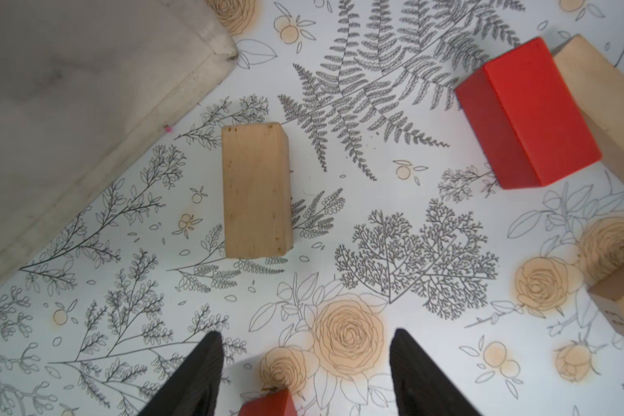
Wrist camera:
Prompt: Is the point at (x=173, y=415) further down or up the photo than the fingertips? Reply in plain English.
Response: In the photo, the point at (x=173, y=415) appears further down.

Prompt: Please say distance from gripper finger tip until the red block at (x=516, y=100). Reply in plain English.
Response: The Euclidean distance from the gripper fingertips to the red block at (x=516, y=100) is 13.4cm.

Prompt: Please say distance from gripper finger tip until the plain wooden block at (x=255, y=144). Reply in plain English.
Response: The Euclidean distance from the gripper fingertips to the plain wooden block at (x=255, y=144) is 8.1cm.

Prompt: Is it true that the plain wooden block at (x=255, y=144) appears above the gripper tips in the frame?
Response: Yes.

